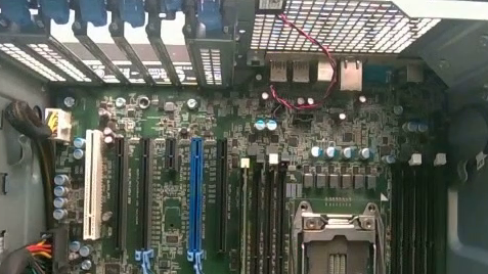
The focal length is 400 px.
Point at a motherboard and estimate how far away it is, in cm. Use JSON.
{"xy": [219, 209], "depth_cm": 32.4}
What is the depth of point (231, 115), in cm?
33.2
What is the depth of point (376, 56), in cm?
30.1
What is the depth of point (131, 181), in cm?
32.9
